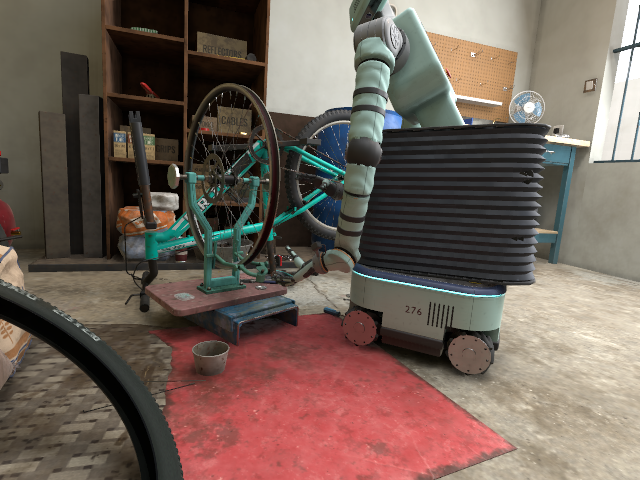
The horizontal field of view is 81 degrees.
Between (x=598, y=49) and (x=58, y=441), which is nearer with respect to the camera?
(x=58, y=441)

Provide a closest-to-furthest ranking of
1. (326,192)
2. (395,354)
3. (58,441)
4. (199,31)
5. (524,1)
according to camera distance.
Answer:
(58,441), (395,354), (326,192), (199,31), (524,1)

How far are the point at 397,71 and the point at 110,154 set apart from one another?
1524 mm

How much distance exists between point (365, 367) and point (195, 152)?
1865 mm

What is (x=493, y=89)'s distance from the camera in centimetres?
301.8

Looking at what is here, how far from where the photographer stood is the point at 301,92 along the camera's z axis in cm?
254.7

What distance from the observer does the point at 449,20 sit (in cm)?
281.5

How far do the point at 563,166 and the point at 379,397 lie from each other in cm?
277.1

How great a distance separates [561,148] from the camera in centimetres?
264.4

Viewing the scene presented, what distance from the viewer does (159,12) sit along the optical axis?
2190mm

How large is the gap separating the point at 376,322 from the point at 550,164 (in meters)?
2.304

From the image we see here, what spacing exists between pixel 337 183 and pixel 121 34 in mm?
1372

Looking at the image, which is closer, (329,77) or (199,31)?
(199,31)

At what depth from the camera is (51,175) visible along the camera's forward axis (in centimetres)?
179.4

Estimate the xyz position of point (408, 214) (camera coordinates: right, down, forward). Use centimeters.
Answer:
(25.6, -7.4, 108.6)

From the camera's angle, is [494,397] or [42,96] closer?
[494,397]

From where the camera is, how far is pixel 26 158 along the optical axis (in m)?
2.109

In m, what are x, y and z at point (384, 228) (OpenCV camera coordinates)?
(0.192, -0.034, 1.119)

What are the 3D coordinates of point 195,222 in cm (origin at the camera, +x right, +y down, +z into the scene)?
(-47.3, -6.7, 142.6)

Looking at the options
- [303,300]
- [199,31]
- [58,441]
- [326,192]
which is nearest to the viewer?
[58,441]

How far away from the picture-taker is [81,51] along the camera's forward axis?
2109 mm

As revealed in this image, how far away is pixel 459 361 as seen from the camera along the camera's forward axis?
1.028 m

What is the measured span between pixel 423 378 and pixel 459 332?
0.528ft
